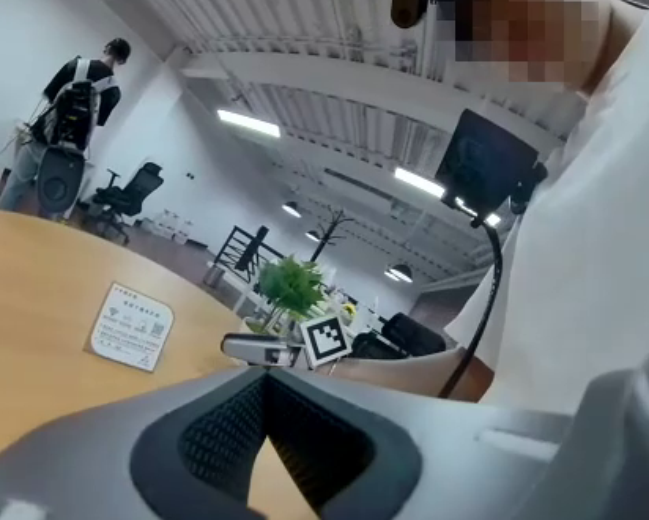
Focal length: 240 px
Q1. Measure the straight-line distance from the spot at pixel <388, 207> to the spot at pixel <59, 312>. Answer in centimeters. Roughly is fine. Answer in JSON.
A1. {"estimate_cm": 469}

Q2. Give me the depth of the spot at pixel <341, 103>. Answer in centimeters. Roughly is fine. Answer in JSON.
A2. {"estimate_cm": 290}

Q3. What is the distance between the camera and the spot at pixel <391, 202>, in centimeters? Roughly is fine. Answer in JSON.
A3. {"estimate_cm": 442}

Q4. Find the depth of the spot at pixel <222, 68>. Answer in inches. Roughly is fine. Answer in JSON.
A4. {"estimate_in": 100}

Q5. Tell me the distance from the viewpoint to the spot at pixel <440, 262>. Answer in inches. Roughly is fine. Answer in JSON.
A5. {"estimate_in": 191}

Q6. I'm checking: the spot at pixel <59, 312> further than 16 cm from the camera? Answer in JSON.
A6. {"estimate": true}

